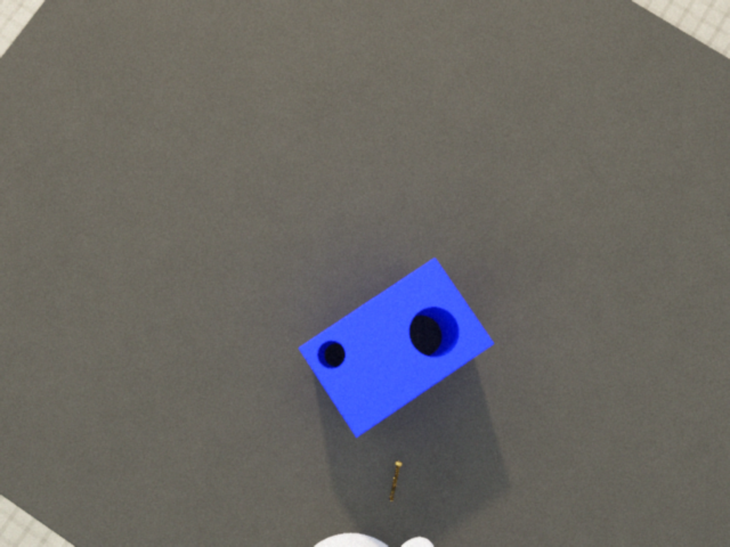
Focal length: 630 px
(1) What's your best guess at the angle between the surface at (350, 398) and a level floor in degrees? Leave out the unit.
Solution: 0
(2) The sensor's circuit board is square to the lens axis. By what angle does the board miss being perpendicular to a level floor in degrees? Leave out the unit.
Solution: 83
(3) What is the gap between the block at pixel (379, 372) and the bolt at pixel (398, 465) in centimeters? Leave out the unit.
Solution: 4
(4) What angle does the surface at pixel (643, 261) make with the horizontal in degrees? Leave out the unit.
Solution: 0
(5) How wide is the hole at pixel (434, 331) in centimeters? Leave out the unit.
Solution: 3
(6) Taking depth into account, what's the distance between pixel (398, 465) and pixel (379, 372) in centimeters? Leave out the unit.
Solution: 10
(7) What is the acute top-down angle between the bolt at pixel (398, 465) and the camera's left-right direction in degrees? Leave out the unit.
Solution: 78
